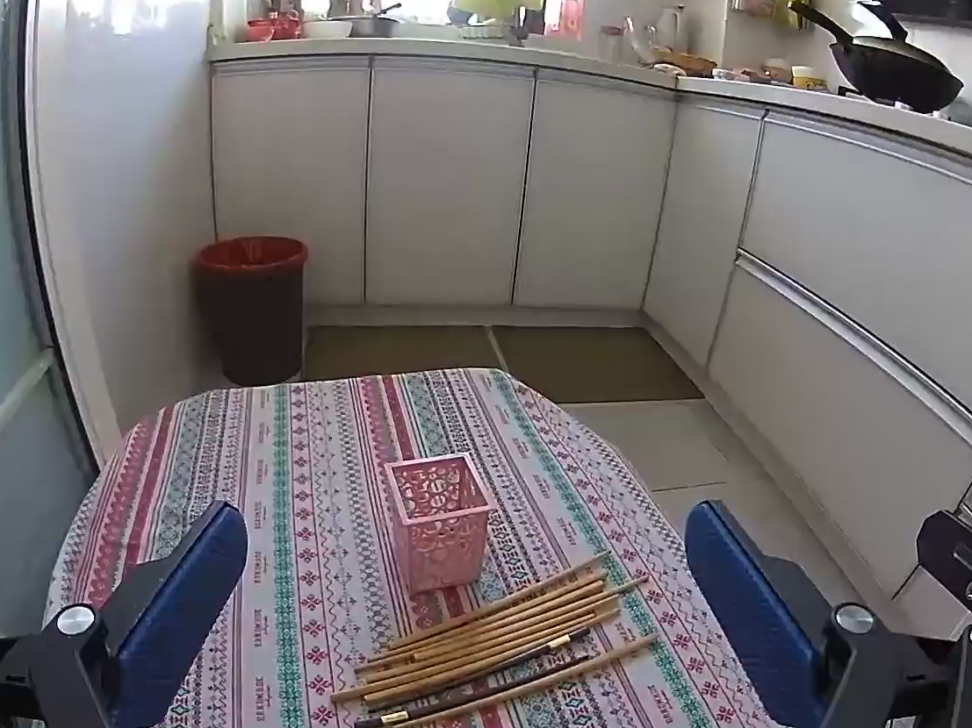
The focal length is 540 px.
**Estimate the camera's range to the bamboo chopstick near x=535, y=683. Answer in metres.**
0.372

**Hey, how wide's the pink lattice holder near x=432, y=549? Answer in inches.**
3.0

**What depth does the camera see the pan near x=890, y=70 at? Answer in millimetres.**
716

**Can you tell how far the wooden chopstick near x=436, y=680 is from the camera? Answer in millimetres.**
370

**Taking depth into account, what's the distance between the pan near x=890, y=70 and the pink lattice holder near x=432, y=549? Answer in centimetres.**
117.2

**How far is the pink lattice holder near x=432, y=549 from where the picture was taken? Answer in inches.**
16.9

